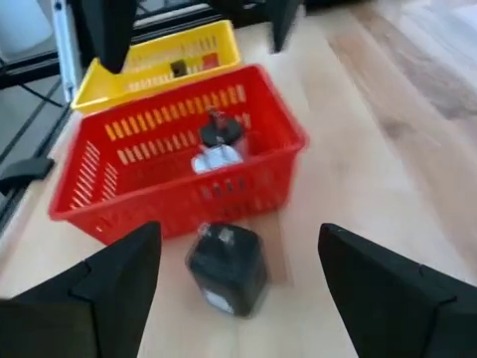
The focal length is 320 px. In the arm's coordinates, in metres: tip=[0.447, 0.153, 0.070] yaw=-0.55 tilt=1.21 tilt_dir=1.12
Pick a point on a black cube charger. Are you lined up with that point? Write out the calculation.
Black cube charger: at (229, 264)
Going straight down, the gripper lands at: (277, 335)
Error right in the picture ≈ -0.014 m
Error up in the picture ≈ 0.019 m
Picture right, in the arm's axes = (cos(yaw), sin(yaw)) = (cos(-0.55), sin(-0.55)) = (0.853, -0.523)
Picture up, in the arm's axes = (-sin(yaw), cos(yaw)) = (0.523, 0.853)
Move = error right × picture right + error up × picture up = -0.014 × (0.853, -0.523) + 0.019 × (0.523, 0.853) = (-0.002, 0.024) m
Goal = tip + move = (0.447, 0.153) + (-0.002, 0.024) = (0.445, 0.177) m
Distance to move = √((-0.002)² + 0.024²) = 0.024 m
Lined up (within 0.02 m)? 0.024 ≥ 0.02, so no
